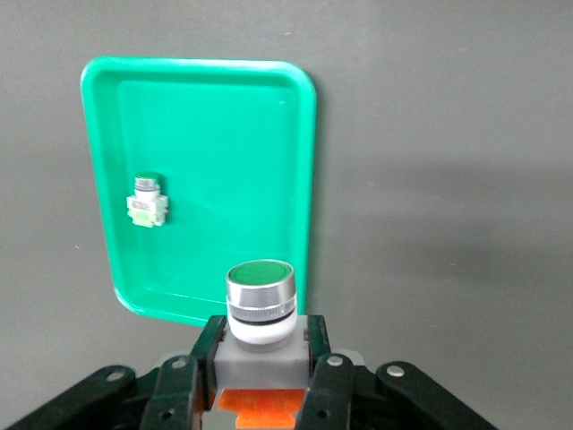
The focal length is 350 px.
larger camera distance the surface at (25,165) or the surface at (426,114) - the surface at (25,165)
camera range to the surface at (415,52) - 32.9 centimeters
nearer item, the surface at (106,225) vs the surface at (365,180) - the surface at (365,180)
the surface at (481,194) range from camera - 36.0 centimeters
the surface at (240,115) depth (from camera) - 38.6 centimeters
